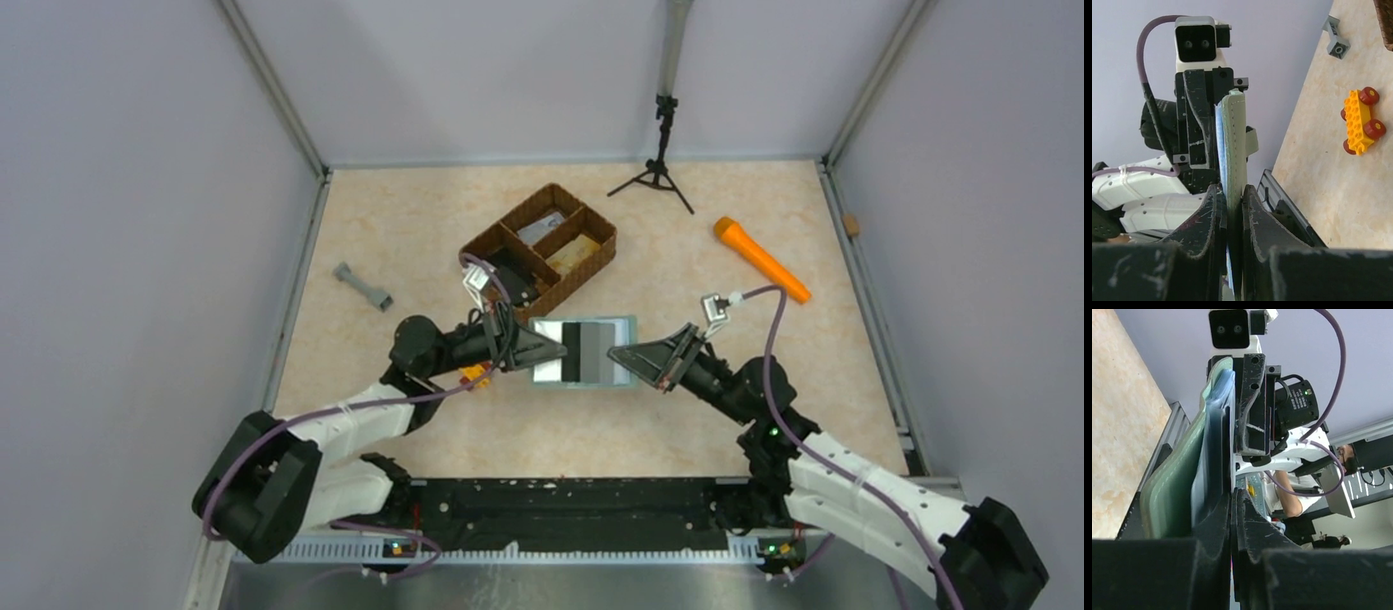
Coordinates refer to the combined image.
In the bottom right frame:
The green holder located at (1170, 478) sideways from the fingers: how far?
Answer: 0.023 metres left
